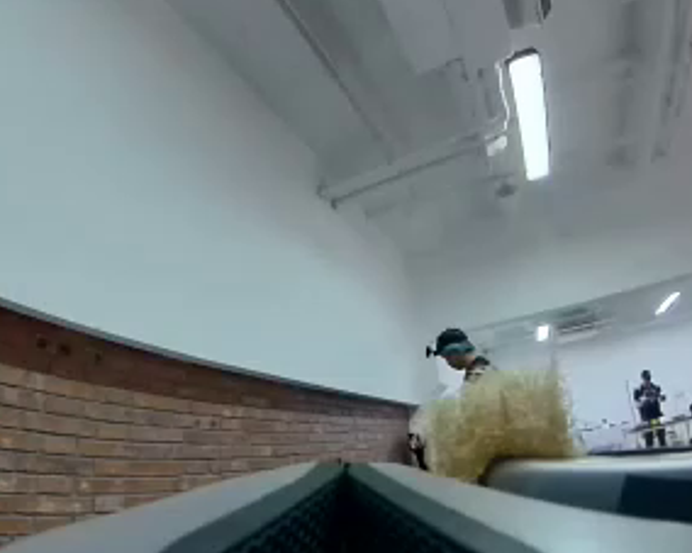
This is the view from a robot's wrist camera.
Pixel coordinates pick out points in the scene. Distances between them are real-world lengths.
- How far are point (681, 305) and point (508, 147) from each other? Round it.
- Around 4.0 metres, point to point.
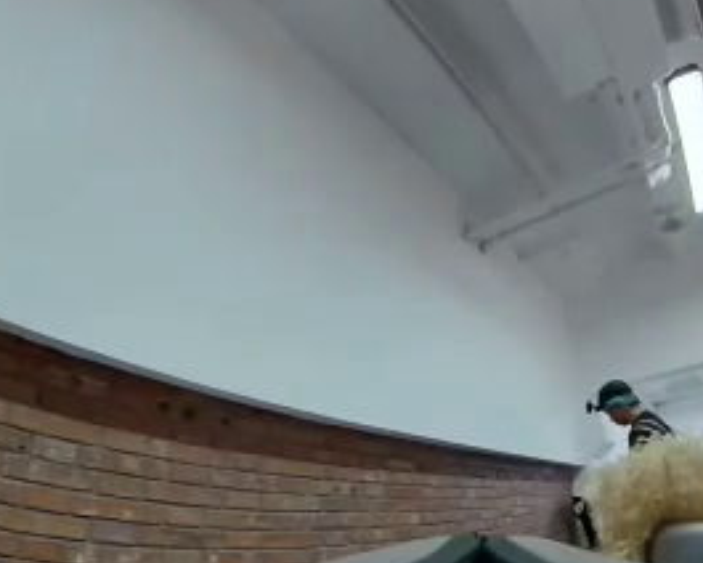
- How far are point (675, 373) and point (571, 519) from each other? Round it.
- Around 1.7 metres, point to point.
